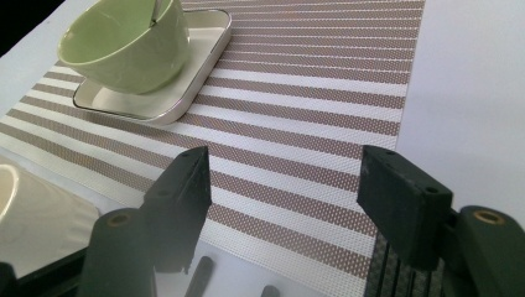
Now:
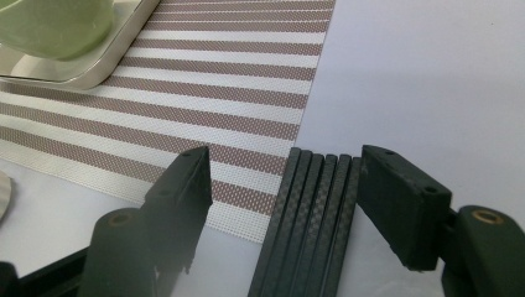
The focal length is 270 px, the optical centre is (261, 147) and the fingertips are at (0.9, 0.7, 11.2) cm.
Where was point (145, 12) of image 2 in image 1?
[218, 51]
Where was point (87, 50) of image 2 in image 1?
[162, 86]
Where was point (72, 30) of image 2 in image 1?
[154, 70]
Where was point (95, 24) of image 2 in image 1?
[174, 64]
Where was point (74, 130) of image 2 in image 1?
[152, 165]
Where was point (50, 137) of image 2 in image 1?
[130, 170]
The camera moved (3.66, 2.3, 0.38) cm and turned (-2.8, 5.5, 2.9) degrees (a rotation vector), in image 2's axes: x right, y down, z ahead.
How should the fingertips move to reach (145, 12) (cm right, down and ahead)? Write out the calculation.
Same point in image 1: (218, 51)
Lens distortion: small
Without the rotation = (218, 51) rotated by (2.8, -5.5, -2.9) degrees = (184, 37)
Parallax in x = 184 - 145 = 39 px
Pixels from centre = 184 - 261 = -77 px
Depth = (focal length * move right - pixels from centre * move ahead) / parallax = (270 * 3.66 - (-77) * 0.38) / 39 = (988.2 - (-29.26)) / 39 = 1017.46 / 39 = 26.1 cm
Right of the camera ≈ -11.4 cm
Down from the camera ≈ -13.1 cm
From the fingertips = (right, down, depth) - fingertips = (-11.4, -13.1, 26.1) - (0.9, 0.7, 11.2) = (-12.3, -13.8, 14.9) cm
Between the fingers? no
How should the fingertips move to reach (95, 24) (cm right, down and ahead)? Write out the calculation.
Same point in image 1: (174, 64)
Lens distortion: small
Without the rotation = (174, 64) rotated by (2.8, -5.5, -2.9) degrees = (138, 51)
Parallax in x = 138 - 95 = 43 px
Pixels from centre = 138 - 261 = -123 px
Depth = (focal length * move right - pixels from centre * move ahead) / parallax = (270 * 3.66 - (-123) * 0.38) / 43 = (988.2 - (-46.74)) / 43 = 1034.94 / 43 = 24.1 cm
Right of the camera ≈ -15.0 cm
Down from the camera ≈ -11.1 cm
From the fingertips = (right, down, depth) - fingertips = (-15.0, -11.1, 24.1) - (0.9, 0.7, 11.2) = (-15.9, -11.8, 12.9) cm
Between the fingers? no
